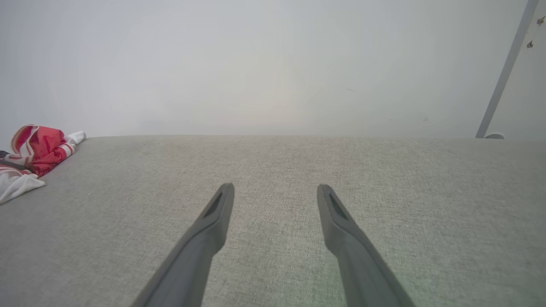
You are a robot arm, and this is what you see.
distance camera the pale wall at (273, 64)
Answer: 39.9 centimeters
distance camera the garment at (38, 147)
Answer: 30.9 centimeters
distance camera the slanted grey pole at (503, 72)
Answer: 32.4 centimeters
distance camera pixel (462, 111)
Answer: 36.8 centimeters
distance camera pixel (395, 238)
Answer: 13.8 centimeters
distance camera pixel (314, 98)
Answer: 41.6 centimeters
